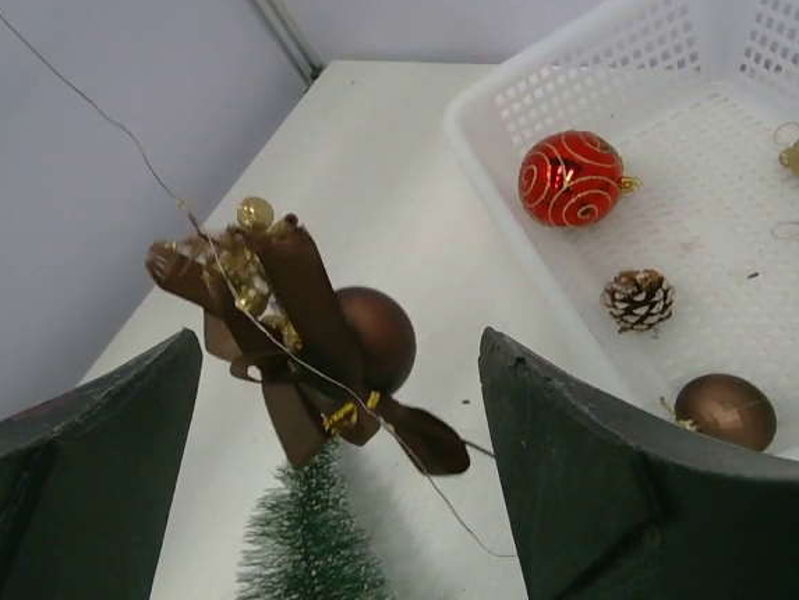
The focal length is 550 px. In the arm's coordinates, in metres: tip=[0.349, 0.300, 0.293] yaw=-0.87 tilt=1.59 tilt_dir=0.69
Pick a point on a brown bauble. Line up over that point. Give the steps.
Brown bauble: pixel (731, 410)
Where the gripper would land: (548, 563)
Error right in the image ~ 0.120 m
Error up in the image ~ 0.052 m
Image right, in the arm's axes = (cos(yaw), sin(yaw)) = (cos(-0.87), sin(-0.87)) = (0.645, -0.764)
Image up, in the arm's axes = (-sin(yaw), cos(yaw)) = (0.764, 0.645)
Move = error right * image right + error up * image up = 0.120 * (0.645, -0.764) + 0.052 * (0.764, 0.645) = (0.117, -0.058) m
New position = tip + move = (0.349, 0.300) + (0.117, -0.058) = (0.466, 0.242) m
Length of the move = sqrt(0.117**2 + (-0.058)**2) = 0.131 m
Lined up before the move (within 0.02 m)? 0.131 >= 0.02, so no
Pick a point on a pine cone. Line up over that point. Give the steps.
Pine cone: pixel (637, 299)
Where the gripper would land: (548, 563)
Error right in the image ~ 0.099 m
Error up in the image ~ 0.136 m
Image right, in the arm's axes = (cos(yaw), sin(yaw)) = (cos(-0.87), sin(-0.87)) = (0.645, -0.764)
Image up, in the arm's axes = (-sin(yaw), cos(yaw)) = (0.764, 0.645)
Move = error right * image right + error up * image up = 0.099 * (0.645, -0.764) + 0.136 * (0.764, 0.645) = (0.168, 0.012) m
New position = tip + move = (0.349, 0.300) + (0.168, 0.012) = (0.517, 0.312) m
Length of the move = sqrt(0.168**2 + 0.012**2) = 0.168 m
Lined up before the move (within 0.02 m)? 0.168 >= 0.02, so no
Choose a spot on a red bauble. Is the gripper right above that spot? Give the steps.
Red bauble: pixel (572, 182)
Where the gripper would land: (548, 563)
Error right in the image ~ 0.087 m
Error up in the image ~ 0.227 m
Image right, in the arm's axes = (cos(yaw), sin(yaw)) = (cos(-0.87), sin(-0.87)) = (0.645, -0.764)
Image up, in the arm's axes = (-sin(yaw), cos(yaw)) = (0.764, 0.645)
Move = error right * image right + error up * image up = 0.087 * (0.645, -0.764) + 0.227 * (0.764, 0.645) = (0.230, 0.080) m
New position = tip + move = (0.349, 0.300) + (0.230, 0.080) = (0.579, 0.380) m
Length of the move = sqrt(0.230**2 + 0.080**2) = 0.244 m
Lined up (within 0.02 m)? 0.244 >= 0.02, so no
